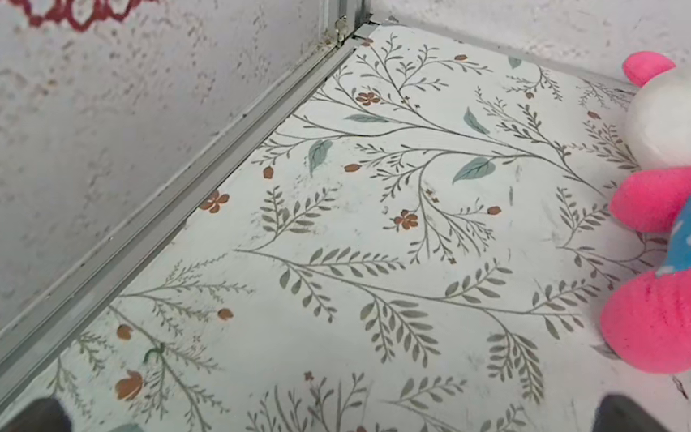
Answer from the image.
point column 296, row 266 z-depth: 280 millimetres.
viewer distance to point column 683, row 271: 221 millimetres.
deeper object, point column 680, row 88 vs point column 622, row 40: Point column 622, row 40.
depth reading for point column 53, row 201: 299 millimetres.
